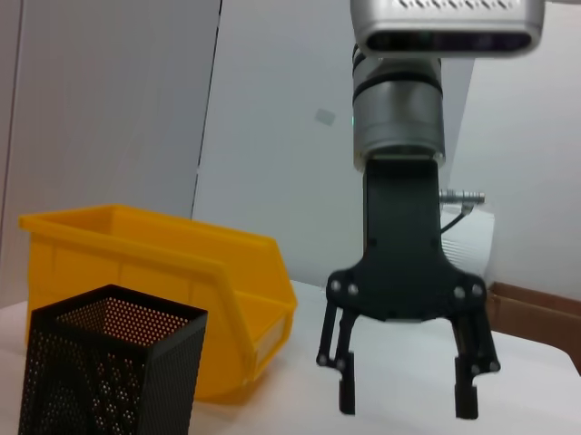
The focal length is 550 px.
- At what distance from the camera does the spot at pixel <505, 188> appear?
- 272.7 cm
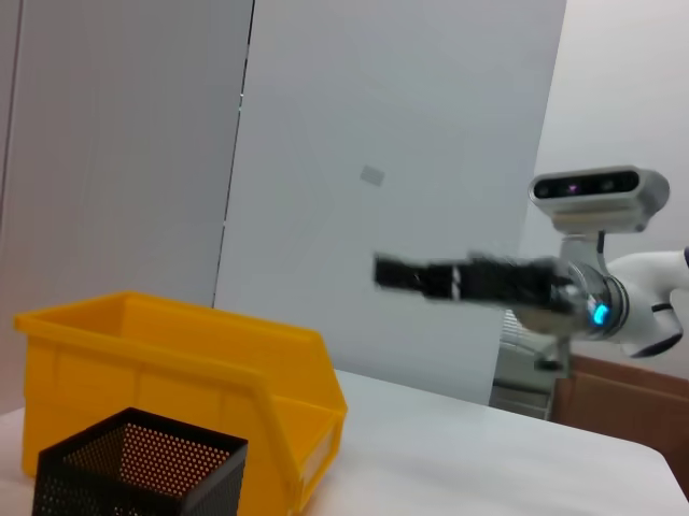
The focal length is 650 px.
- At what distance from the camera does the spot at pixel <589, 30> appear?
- 258.9 cm
